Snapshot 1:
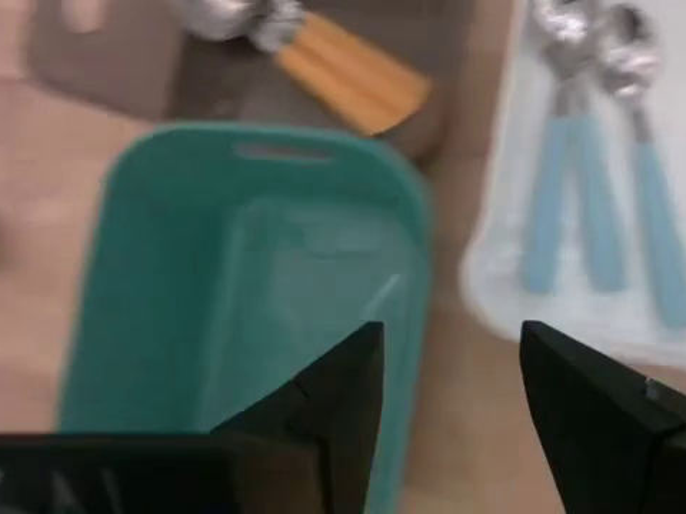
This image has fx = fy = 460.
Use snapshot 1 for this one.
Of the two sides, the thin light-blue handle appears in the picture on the right.
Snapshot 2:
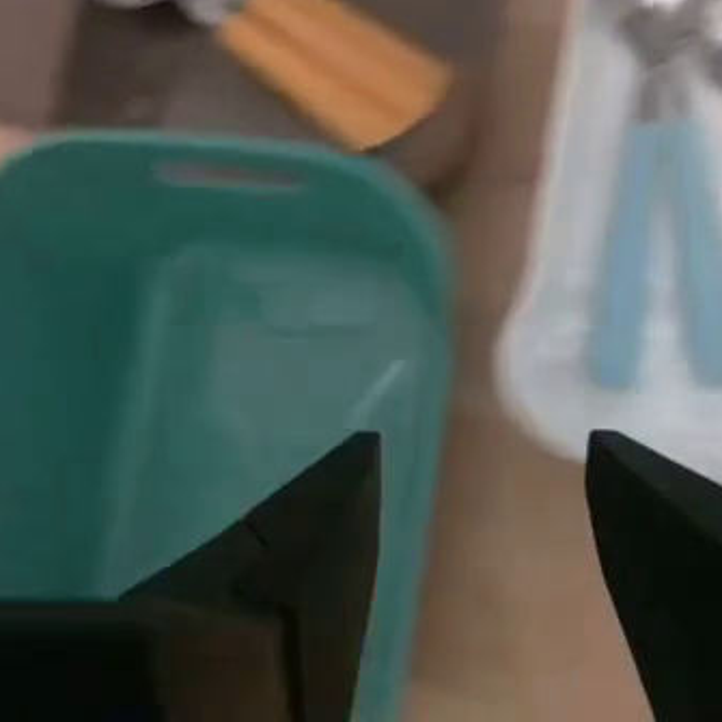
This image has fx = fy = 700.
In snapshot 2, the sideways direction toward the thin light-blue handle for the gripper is right.
